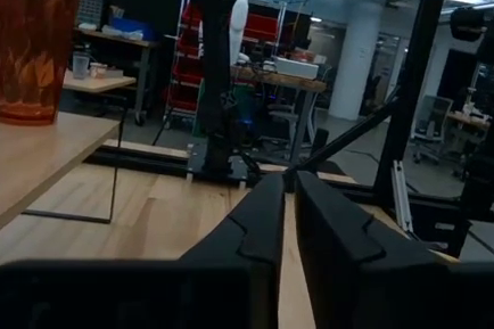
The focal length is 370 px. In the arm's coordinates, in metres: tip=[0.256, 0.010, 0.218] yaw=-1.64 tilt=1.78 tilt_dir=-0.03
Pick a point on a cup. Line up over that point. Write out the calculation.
Cup: at (33, 0)
Where the gripper would land: below the image
Offset right in the image ~ -0.263 m
Offset up in the image ~ 0.281 m
Image right, in the arm's axes = (cos(yaw), sin(yaw)) = (cos(-1.64), sin(-1.64)) = (-0.069, -0.998)
Image up, in the arm's axes = (-sin(yaw), cos(yaw)) = (0.998, -0.069)
Move = offset right * image right + offset up * image up = -0.263 * (-0.069, -0.998) + 0.281 * (0.998, -0.069) = (0.299, 0.243) m
Goal = tip + move = (0.256, 0.010) + (0.299, 0.243) = (0.555, 0.253) m
Length of the move = sqrt(0.299**2 + 0.243**2) = 0.385 m
Lined up before moving (within 0.02 m)? 0.385 >= 0.02, so no
